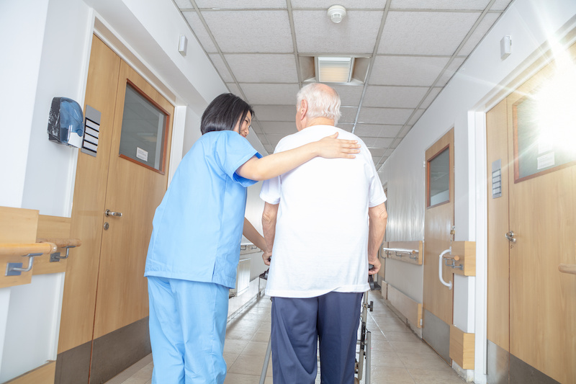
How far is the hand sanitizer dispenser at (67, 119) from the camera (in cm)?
186.4
